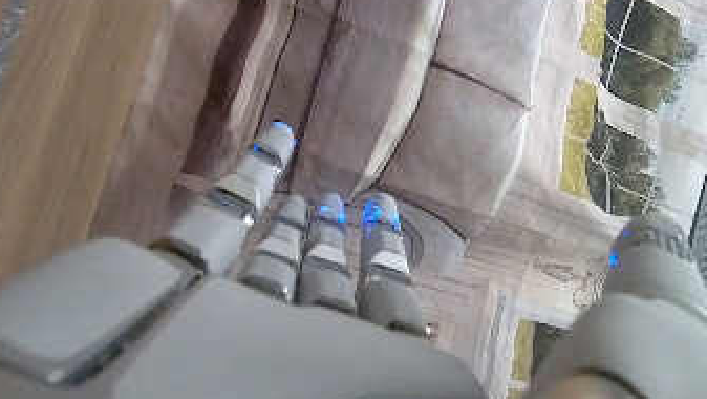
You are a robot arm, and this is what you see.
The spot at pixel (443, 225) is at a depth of 604 mm.
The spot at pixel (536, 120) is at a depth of 585 mm.
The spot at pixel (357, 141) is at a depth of 538 mm.
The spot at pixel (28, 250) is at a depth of 407 mm.
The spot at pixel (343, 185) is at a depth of 547 mm.
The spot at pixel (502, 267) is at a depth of 648 mm.
